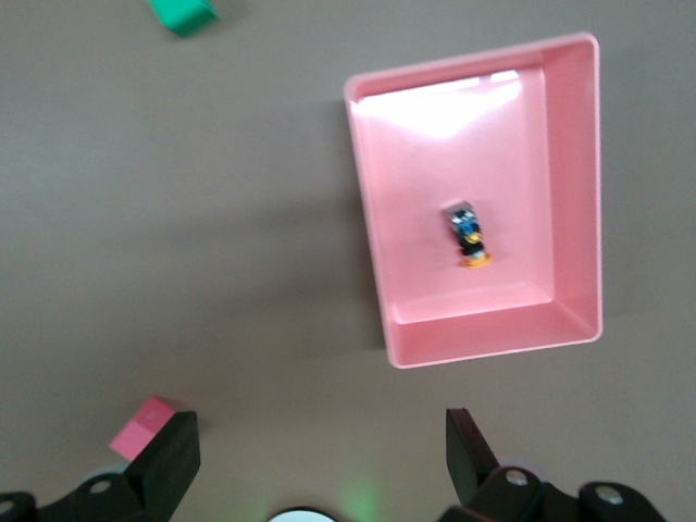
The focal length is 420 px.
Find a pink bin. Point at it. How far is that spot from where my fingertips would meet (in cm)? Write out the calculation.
Where the fingertips would meet: at (323, 415), depth ≈ 16.4 cm
Pink bin: at (494, 129), depth ≈ 50.8 cm
Forward = object depth − fingertip depth = 50.8 − 16.4 = 34.4 cm
Right of the fingertips ≈ 18.5 cm
Down from the fingertips ≈ -22.1 cm
Total distance = √(forward² + right² + down²) = √(34.4² + 18.5² + (-22.1)²) = 44.9 cm
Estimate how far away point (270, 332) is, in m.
0.597
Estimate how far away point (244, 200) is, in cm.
54.5
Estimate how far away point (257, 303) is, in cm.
58.5
